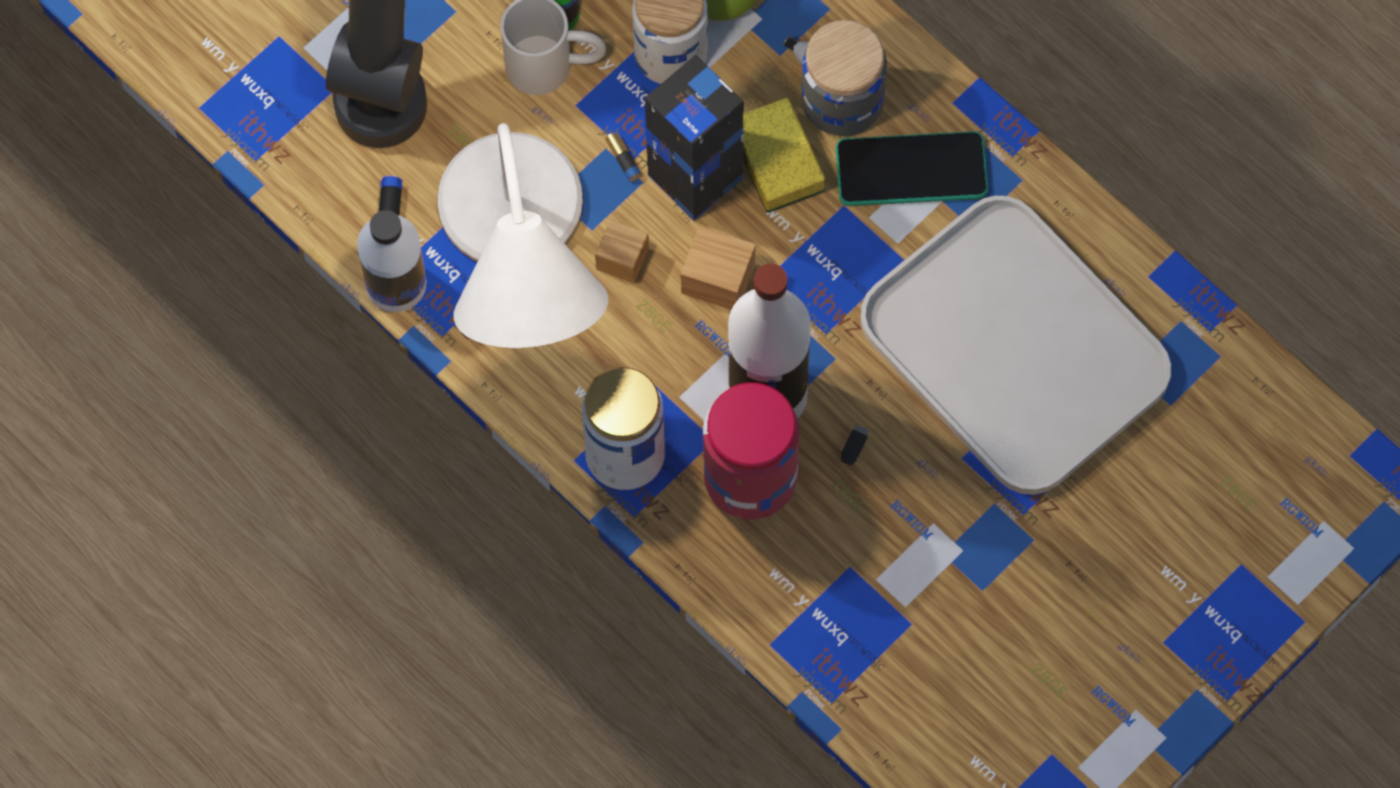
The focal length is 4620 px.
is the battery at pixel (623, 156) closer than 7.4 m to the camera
yes
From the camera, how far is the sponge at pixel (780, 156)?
The distance between the camera and the sponge at pixel (780, 156) comes out to 4.51 m.
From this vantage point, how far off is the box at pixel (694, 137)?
The estimated depth of the box at pixel (694, 137) from the camera is 4.35 m.
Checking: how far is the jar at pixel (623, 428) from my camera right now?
The jar at pixel (623, 428) is at a depth of 4.29 m.
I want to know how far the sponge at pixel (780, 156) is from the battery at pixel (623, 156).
The distance separating the sponge at pixel (780, 156) and the battery at pixel (623, 156) is roughly 0.16 m.
